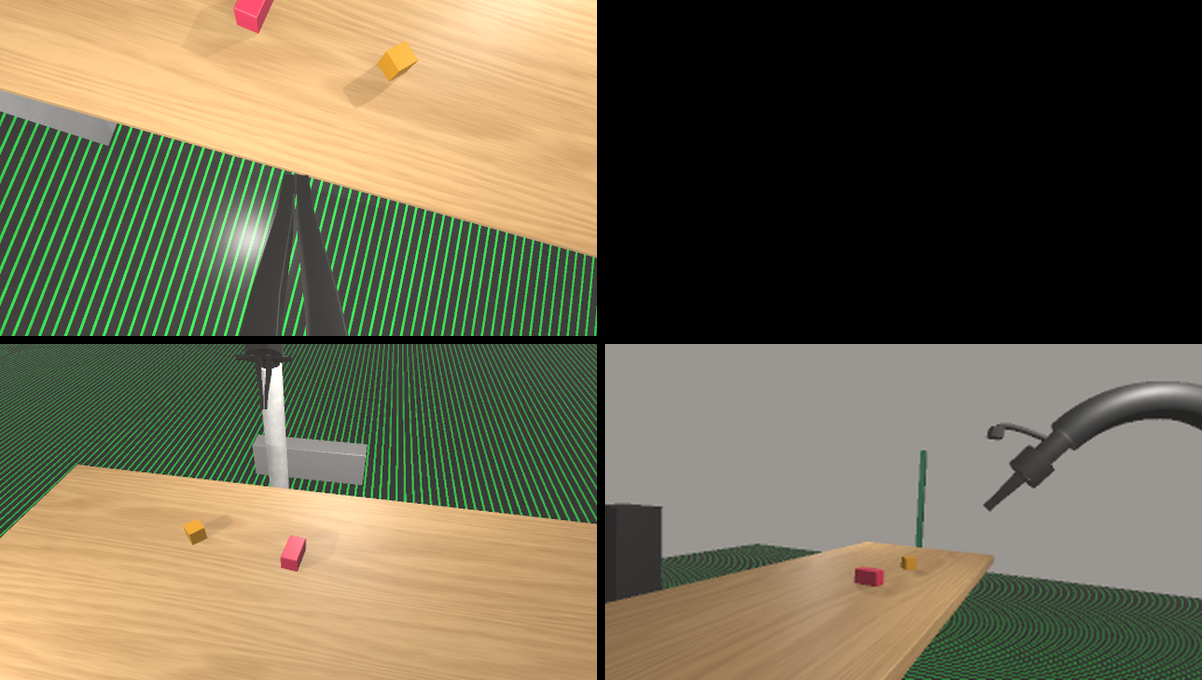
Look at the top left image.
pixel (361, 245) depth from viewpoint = 46.7 in
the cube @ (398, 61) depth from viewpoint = 13.4 in
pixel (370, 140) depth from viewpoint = 14.1 in
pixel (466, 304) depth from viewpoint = 47.1 in
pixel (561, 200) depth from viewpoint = 14.7 in
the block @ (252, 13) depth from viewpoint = 12.9 in
